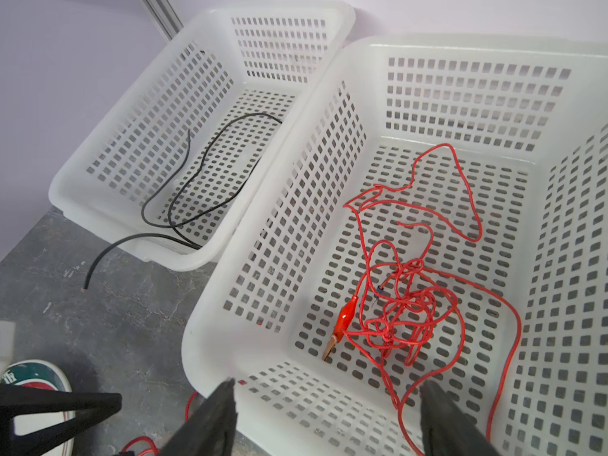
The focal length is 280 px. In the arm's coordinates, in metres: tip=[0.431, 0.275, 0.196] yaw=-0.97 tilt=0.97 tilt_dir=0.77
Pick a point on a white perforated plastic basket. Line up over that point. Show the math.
White perforated plastic basket: at (484, 45)
Going straight down, the gripper lands at: (370, 394)
Error right in the picture ≈ 0.132 m
Error up in the picture ≈ 0.266 m
Picture right, in the arm's axes = (cos(yaw), sin(yaw)) = (cos(-0.97), sin(-0.97)) = (0.565, -0.825)
Picture up, in the arm's axes = (-sin(yaw), cos(yaw)) = (0.825, 0.565)
Move = error right × picture right + error up × picture up = 0.132 × (0.565, -0.825) + 0.266 × (0.825, 0.565) = (0.294, 0.041) m
Goal = tip + move = (0.431, 0.275) + (0.294, 0.041) = (0.725, 0.316) m
Length of the move = √(0.294² + 0.041²) = 0.297 m
Lined up before the move (within 0.02 m)? 0.297 ≥ 0.02, so no
